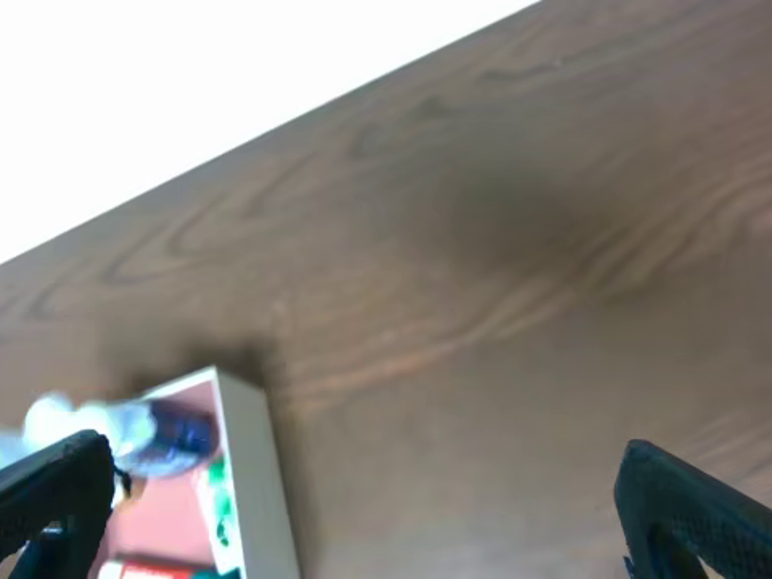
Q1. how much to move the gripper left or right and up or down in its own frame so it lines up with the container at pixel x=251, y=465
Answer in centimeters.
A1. 8.8 centimeters left, 23.3 centimeters down

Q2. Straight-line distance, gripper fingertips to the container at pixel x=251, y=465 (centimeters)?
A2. 35.3 centimeters

